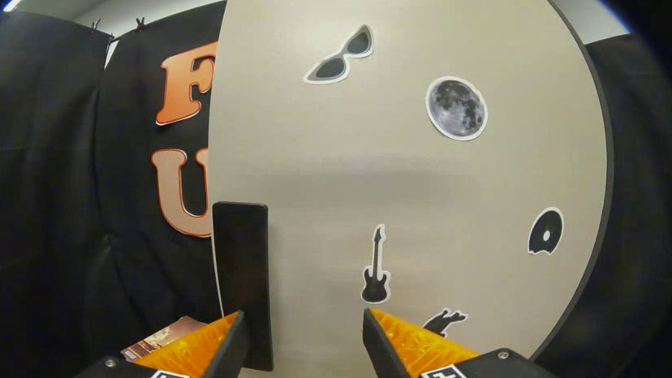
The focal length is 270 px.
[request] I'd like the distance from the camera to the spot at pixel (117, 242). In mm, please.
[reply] 705 mm
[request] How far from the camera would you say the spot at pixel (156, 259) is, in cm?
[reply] 71.4 cm
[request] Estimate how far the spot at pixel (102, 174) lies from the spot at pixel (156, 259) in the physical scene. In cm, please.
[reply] 43.2 cm
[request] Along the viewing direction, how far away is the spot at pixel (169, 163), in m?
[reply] 0.706 m
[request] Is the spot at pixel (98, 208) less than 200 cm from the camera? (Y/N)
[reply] Y
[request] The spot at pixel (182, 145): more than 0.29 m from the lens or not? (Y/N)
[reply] Y
